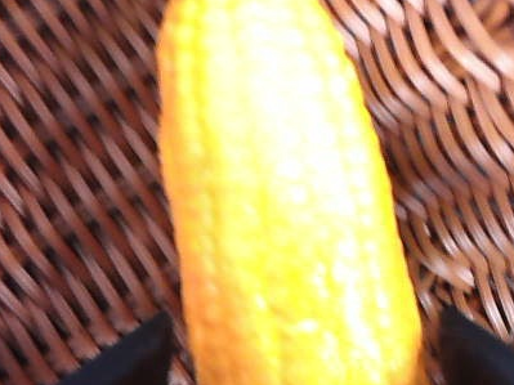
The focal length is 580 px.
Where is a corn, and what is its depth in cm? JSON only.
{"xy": [302, 312], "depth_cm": 10.3}
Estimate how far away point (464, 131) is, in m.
0.12
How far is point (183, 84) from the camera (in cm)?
11.2
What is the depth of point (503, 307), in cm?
14.0
